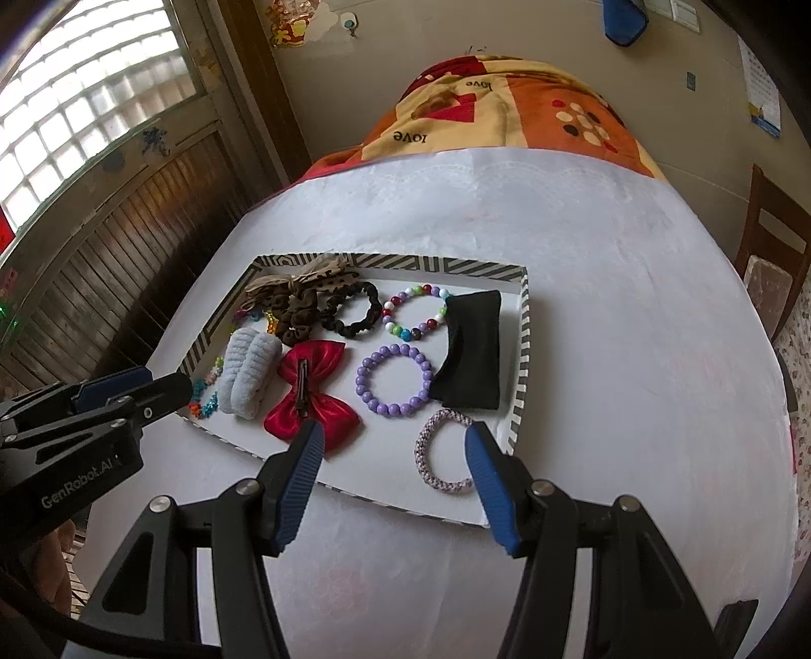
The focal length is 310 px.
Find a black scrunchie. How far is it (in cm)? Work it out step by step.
Location: (330, 323)
Endpoints: (320, 320), (379, 302)
Size in pixels = sqrt((379 - 320)^2 + (320 - 302)^2) = 62 px
True size ≈ 6.3 cm
Depth = focal length * true size / size in pixels = 310 * 6.3 / 62 = 31.5 cm
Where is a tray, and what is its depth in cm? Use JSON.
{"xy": [373, 468], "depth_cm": 22.3}
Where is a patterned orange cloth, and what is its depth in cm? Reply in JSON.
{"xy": [500, 101], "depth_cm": 40.2}
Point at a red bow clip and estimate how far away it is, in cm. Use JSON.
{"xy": [308, 362], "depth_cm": 27.0}
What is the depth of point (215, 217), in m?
0.556
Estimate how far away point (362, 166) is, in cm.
42.2
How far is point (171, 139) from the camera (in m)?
0.374
